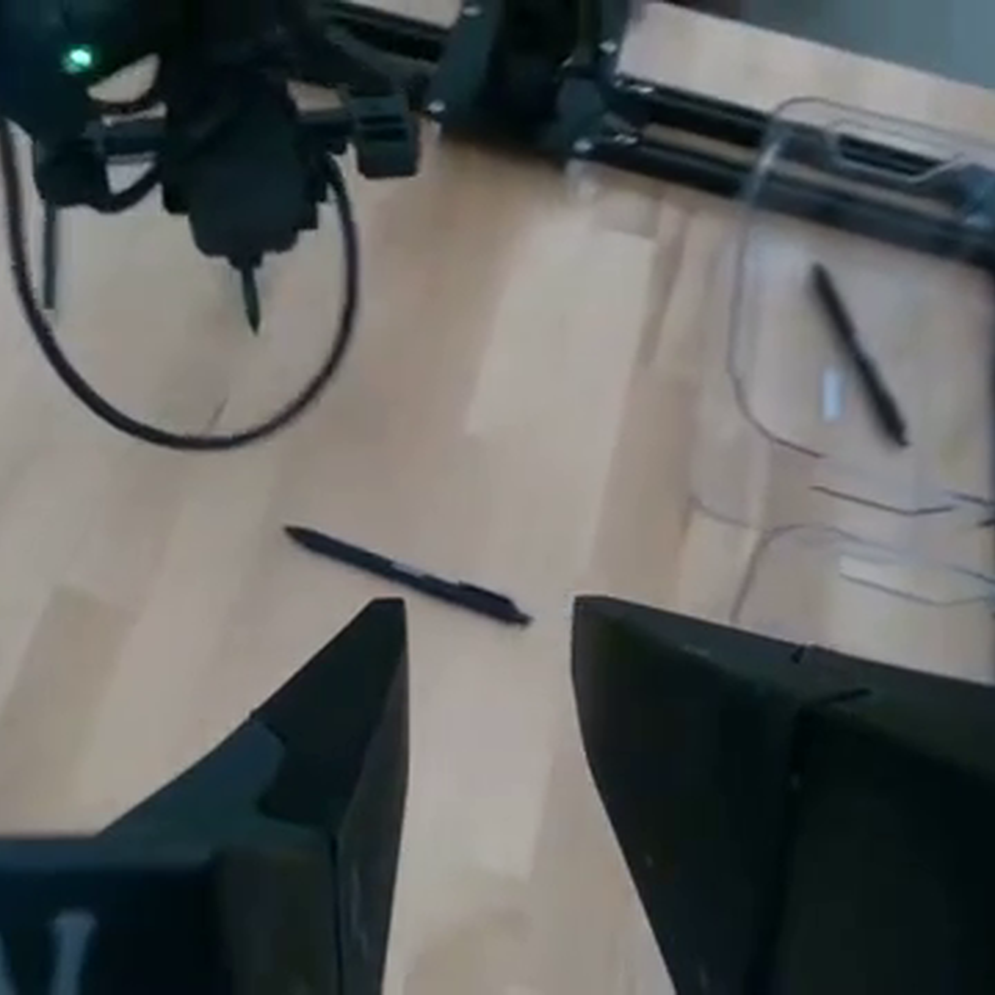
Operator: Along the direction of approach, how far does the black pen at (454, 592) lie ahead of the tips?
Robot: About 35.6 cm, forward only.
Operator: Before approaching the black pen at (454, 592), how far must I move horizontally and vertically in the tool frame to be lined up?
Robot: It's 1.6 cm to the right and 17.4 cm down in the gripper's frame.
